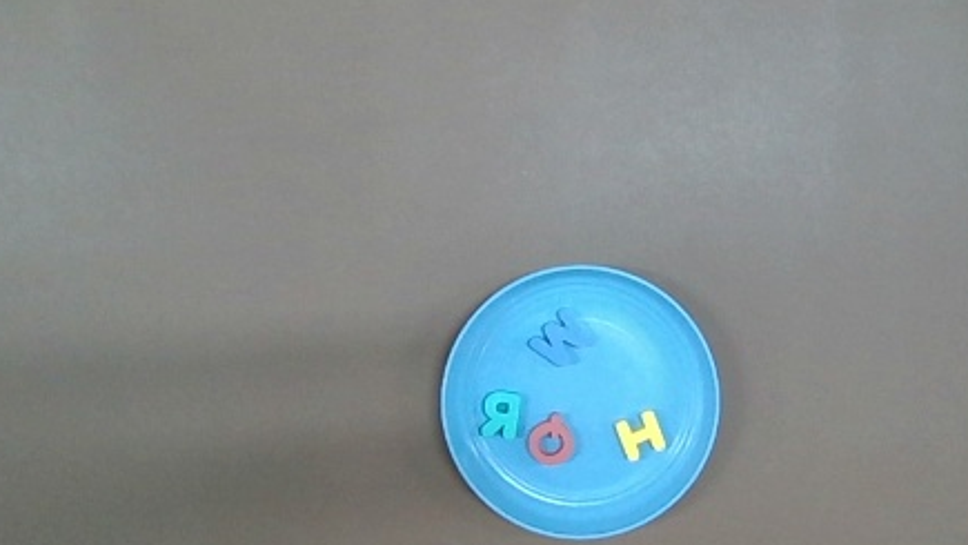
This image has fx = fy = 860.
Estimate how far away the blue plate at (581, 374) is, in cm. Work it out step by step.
True size ≈ 19.7 cm
Opposite edges: (441, 402), (719, 402)
Size in pixels = 719 − 441 = 278 px
Distance from the camera = focal length × true size ÷ size in pixels = 860 × 19.7 ÷ 278 = 60.9 cm
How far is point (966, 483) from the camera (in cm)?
64.0
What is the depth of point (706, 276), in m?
0.625
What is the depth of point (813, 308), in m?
0.629
